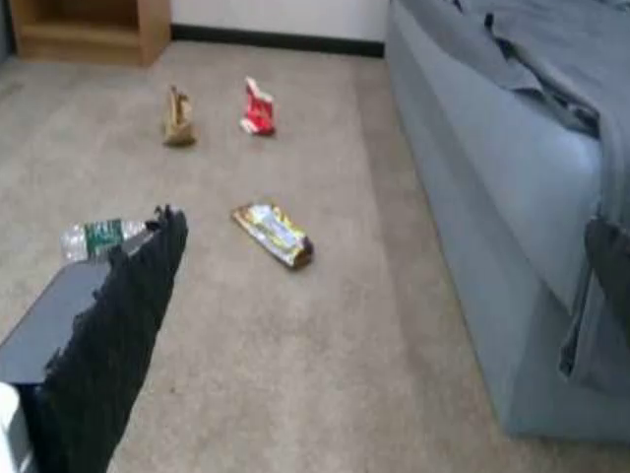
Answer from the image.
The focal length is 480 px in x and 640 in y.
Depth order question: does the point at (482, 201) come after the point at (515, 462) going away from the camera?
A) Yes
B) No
A
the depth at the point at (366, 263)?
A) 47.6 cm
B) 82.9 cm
B
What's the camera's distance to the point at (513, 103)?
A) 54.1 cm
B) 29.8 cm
A
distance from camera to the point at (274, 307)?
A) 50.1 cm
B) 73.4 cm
B
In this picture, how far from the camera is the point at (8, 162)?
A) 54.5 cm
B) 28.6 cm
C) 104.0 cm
C
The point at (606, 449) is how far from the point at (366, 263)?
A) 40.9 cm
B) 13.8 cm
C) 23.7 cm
A
